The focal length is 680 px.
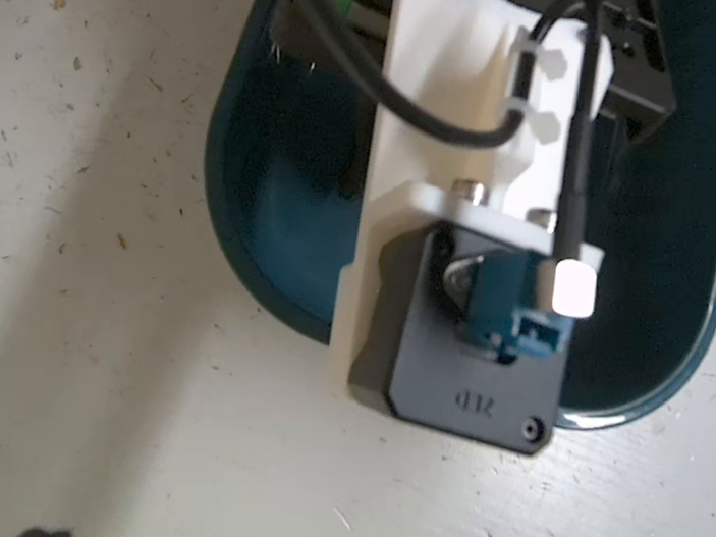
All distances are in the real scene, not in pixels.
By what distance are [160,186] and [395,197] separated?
0.460 feet

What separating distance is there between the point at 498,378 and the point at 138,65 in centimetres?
18.2

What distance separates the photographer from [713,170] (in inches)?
8.68

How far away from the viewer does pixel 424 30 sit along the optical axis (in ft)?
0.463

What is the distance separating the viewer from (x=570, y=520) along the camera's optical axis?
10.30 inches

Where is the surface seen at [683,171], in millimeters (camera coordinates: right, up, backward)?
(118, 33, -237)

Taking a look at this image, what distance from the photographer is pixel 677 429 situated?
0.272 meters

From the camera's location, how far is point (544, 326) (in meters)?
0.133

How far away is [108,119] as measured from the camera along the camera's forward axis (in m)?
0.247

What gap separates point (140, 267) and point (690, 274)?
0.186 metres

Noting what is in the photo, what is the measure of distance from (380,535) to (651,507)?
0.345 ft

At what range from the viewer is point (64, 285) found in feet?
0.791

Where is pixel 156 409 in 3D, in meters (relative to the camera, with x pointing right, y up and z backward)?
(-0.067, -0.043, -0.243)

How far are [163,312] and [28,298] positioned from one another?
0.044m

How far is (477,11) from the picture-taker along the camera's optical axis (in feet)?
0.474

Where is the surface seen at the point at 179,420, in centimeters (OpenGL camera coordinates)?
(-6.0, -4.6, -24.4)

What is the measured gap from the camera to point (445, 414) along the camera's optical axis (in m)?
0.132
